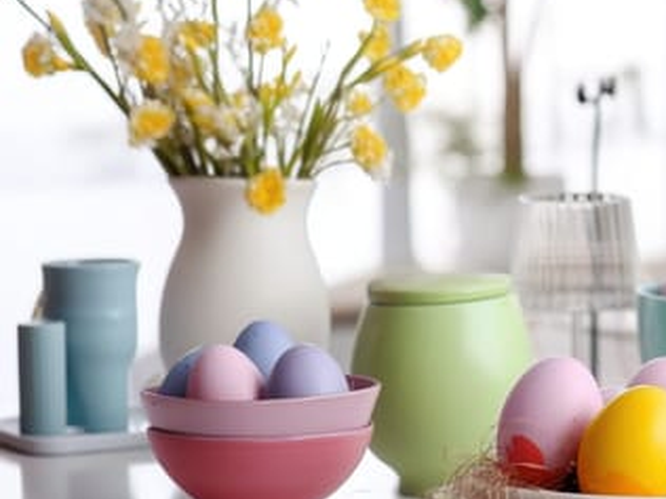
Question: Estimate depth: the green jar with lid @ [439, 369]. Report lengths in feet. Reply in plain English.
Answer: The green jar with lid @ [439, 369] appears at a camera distance of 5.9 feet.

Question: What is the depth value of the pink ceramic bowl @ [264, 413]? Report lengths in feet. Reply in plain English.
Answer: The camera is separated from the pink ceramic bowl @ [264, 413] by 5.5 feet.

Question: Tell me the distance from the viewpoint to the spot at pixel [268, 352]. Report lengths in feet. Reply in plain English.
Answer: The spot at pixel [268, 352] is at a depth of 5.7 feet.

